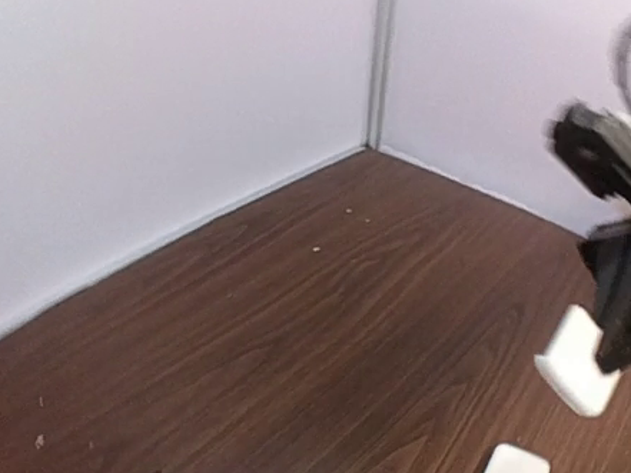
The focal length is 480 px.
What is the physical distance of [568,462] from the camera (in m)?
0.364

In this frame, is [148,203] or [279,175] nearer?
[148,203]

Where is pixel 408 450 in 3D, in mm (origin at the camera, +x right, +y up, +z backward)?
(79, -190, -391)

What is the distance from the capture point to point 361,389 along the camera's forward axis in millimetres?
451

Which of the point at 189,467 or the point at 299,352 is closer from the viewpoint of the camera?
the point at 189,467

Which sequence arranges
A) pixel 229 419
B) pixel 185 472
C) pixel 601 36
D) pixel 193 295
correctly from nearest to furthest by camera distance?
pixel 185 472, pixel 229 419, pixel 193 295, pixel 601 36

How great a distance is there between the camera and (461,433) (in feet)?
1.317

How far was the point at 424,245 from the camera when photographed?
0.656 m

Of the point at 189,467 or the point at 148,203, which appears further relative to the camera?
the point at 148,203

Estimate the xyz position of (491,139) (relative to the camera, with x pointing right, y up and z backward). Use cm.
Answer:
(32.2, 18.3, -83.8)

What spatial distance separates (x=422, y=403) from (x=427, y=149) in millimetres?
628

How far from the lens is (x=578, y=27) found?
0.638m

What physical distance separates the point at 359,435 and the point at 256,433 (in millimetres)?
93

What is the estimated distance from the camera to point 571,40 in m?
0.655

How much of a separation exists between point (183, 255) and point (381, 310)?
0.913ft

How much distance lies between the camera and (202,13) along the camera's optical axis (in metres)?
0.606

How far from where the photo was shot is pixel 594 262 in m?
0.241

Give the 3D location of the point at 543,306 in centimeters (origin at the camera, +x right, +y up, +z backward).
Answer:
(28.0, -8.6, -54.6)

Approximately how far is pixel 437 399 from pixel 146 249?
436mm

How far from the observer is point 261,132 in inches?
30.35

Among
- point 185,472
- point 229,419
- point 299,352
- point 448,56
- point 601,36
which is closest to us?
point 185,472

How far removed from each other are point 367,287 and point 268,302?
0.120m

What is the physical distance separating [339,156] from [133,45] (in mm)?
460
